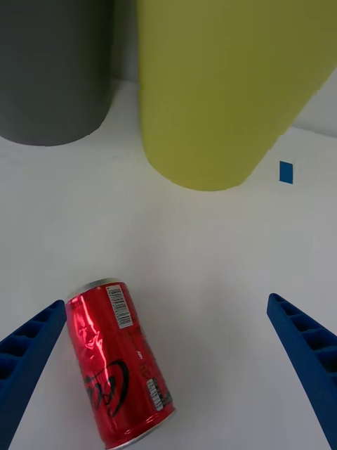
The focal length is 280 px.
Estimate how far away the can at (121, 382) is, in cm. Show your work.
Physical size ≈ 10.3 cm
Opposite edges: (83, 287), (143, 435)
Apparent size = √((143 - 83)² + (435 - 287)²) = 160 px
Depth = focal length × physical size / apparent size = 280 × 10.3 / 160 = 18.0 cm
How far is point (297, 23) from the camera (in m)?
0.16
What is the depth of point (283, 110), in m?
0.23
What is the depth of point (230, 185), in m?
0.33
